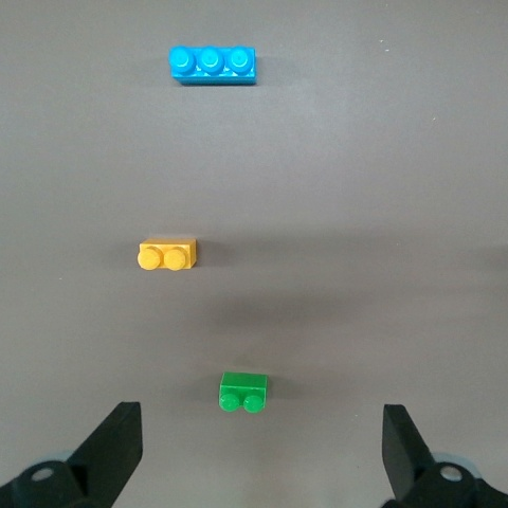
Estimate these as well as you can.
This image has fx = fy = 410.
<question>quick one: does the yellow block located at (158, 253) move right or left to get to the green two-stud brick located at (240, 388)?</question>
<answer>right</answer>
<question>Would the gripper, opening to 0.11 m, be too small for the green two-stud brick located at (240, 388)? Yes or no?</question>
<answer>no</answer>
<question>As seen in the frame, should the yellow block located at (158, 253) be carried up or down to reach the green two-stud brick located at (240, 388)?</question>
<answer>down</answer>
